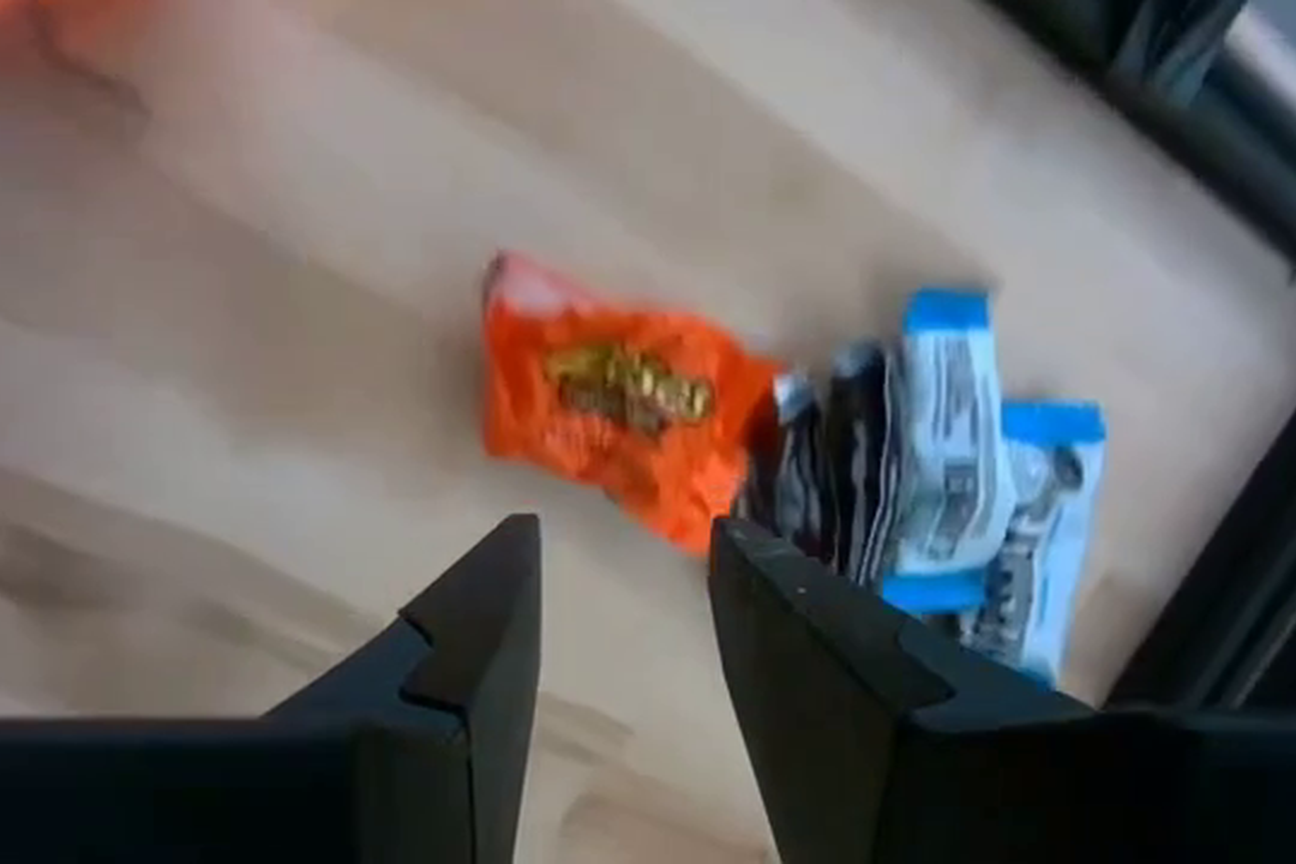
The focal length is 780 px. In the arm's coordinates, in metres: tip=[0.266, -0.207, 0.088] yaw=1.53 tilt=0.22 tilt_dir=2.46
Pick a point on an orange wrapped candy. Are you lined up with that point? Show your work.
Orange wrapped candy: pixel (613, 411)
Where the gripper would land: (571, 444)
Offset right in the picture: about 0.010 m
Offset up in the picture: about 0.007 m
Picture right, in the arm's axes = (cos(yaw), sin(yaw)) = (cos(1.53), sin(1.53)) = (0.041, 0.999)
Picture up, in the arm's axes = (-sin(yaw), cos(yaw)) = (-0.999, 0.041)
Move = offset right * picture right + offset up * picture up = 0.010 * (0.041, 0.999) + 0.007 * (-0.999, 0.041) = (-0.007, 0.010) m
New position = tip + move = (0.266, -0.207) + (-0.007, 0.010) = (0.259, -0.197) m
Distance to move = sqrt((-0.007)^2 + 0.010^2) = 0.012 m
Lined up (within 0.02 m)? 0.012 < 0.02, so yes
